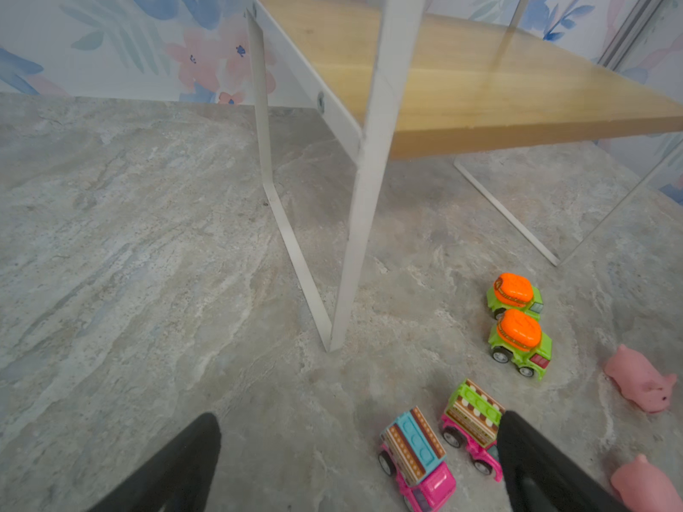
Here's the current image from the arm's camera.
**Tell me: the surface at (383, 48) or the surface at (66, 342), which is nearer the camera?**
the surface at (383, 48)

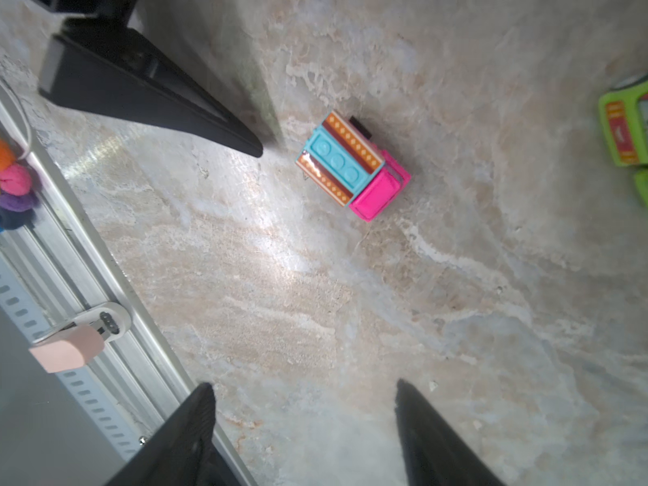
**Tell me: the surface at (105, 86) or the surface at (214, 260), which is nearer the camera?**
the surface at (105, 86)

